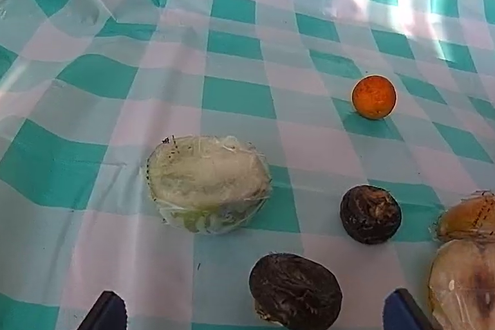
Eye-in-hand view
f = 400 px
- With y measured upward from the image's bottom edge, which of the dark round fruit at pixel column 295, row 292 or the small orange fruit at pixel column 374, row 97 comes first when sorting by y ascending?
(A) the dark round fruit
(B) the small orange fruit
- A
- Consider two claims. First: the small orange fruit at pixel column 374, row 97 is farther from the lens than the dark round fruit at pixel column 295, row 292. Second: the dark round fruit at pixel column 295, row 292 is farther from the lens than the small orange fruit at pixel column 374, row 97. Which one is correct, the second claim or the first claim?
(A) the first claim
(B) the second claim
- A
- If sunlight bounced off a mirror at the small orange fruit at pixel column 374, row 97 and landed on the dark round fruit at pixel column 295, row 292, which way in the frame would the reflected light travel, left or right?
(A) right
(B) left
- B
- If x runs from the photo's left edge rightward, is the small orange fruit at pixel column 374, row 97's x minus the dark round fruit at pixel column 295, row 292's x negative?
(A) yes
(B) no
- B
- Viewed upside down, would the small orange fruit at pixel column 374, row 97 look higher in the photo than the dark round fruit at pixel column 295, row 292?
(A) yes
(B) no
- B
